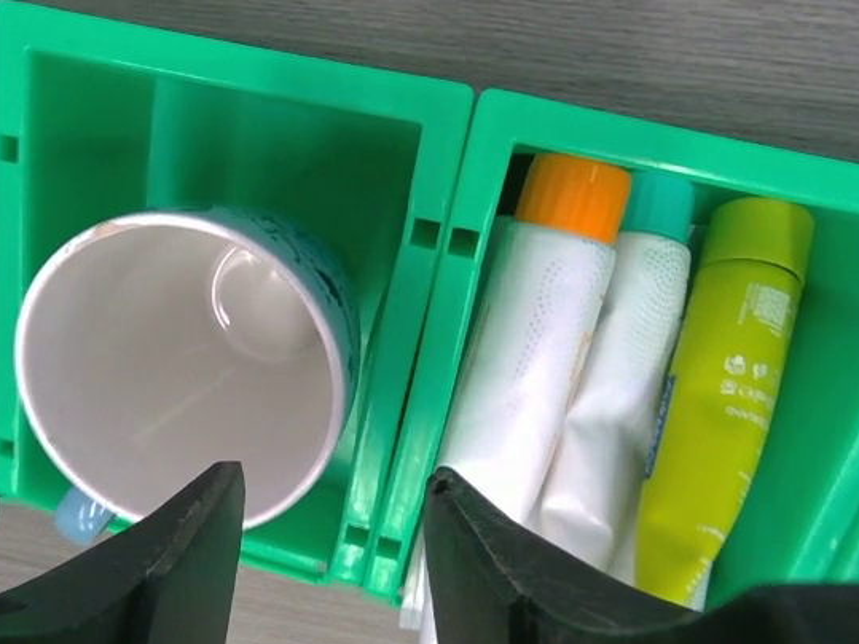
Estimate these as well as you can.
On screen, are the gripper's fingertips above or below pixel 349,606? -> above
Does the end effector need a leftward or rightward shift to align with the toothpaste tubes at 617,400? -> right
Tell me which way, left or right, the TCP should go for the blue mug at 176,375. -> left
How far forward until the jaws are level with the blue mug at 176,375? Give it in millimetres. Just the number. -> 61
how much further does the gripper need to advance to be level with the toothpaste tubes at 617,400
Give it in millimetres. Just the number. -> 46
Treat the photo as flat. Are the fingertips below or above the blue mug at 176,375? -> below
